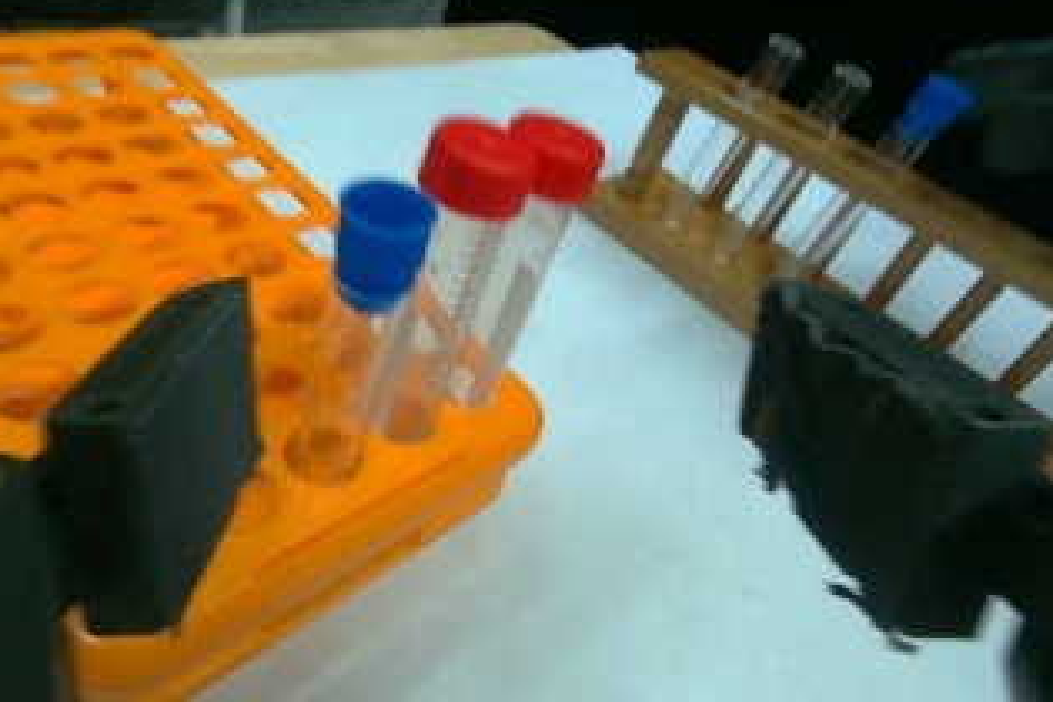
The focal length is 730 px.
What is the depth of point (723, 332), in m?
0.324
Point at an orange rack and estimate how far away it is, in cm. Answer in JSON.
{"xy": [51, 185], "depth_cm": 21.3}
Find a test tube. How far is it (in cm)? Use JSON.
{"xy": [727, 148], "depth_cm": 33.1}
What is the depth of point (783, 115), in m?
0.304
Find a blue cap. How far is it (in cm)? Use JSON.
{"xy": [389, 208], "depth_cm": 12.3}
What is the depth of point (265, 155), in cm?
25.3
